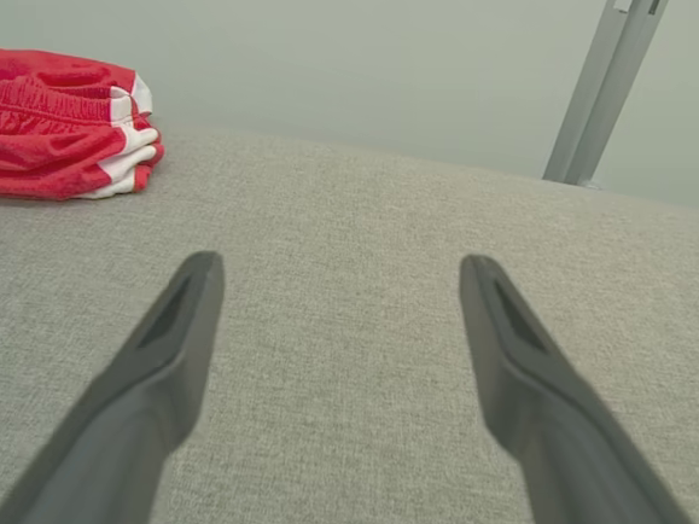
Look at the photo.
Input: I'd like the distance from the camera to the surface at (30, 21).
A: 2470 mm
B: 1324 mm
C: 4607 mm
D: 710 mm
Output: D: 710 mm
Input: Is the surface at (596, 309) more distant from the camera than 100 mm?
A: No
B: Yes
Output: B: Yes
Input: Tell me the distance from the viewpoint to the surface at (417, 161).
A: 220 mm
B: 477 mm
Output: B: 477 mm
Input: Which is the more distant of the surface at (456, 350) and the surface at (33, 33)?
A: the surface at (33, 33)
B: the surface at (456, 350)
Output: A: the surface at (33, 33)
Input: From this vantage point, how far off is the surface at (552, 145)?
A: 786 mm
B: 1165 mm
C: 1726 mm
Output: A: 786 mm
Input: The surface at (636, 53) — depth?
A: 371 mm
B: 2765 mm
C: 1416 mm
D: 725 mm
Output: D: 725 mm
